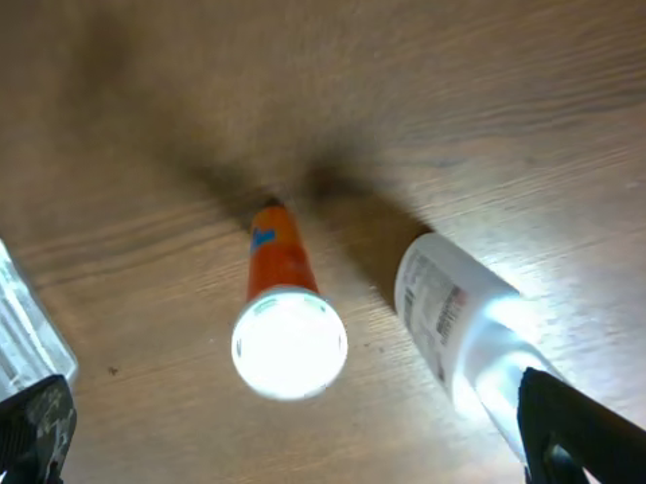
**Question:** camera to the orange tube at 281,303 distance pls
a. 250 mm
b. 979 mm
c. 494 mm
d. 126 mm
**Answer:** d. 126 mm

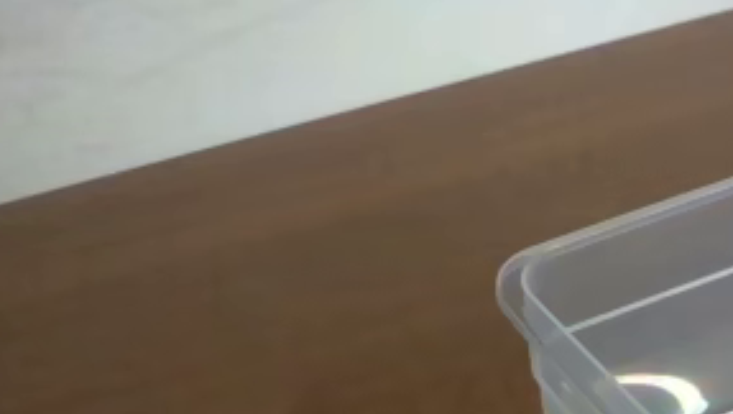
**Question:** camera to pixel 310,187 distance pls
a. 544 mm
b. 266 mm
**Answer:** a. 544 mm

